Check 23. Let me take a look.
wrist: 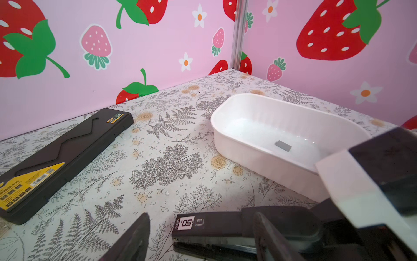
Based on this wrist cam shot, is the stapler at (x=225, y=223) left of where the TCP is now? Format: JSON {"answer": false}
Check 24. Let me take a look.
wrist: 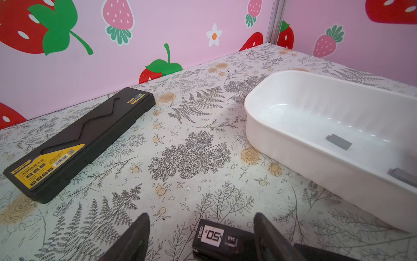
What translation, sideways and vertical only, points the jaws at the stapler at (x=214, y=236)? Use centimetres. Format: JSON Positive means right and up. {"right_cm": 1.2, "up_cm": -4.8}
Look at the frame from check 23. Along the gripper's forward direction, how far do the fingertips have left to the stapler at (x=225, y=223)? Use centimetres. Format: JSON {"answer_cm": 3.8}
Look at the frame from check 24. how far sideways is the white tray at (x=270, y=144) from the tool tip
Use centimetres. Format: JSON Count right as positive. {"right_cm": 9.5}
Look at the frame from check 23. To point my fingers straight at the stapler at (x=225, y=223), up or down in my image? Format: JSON {"answer": "down"}
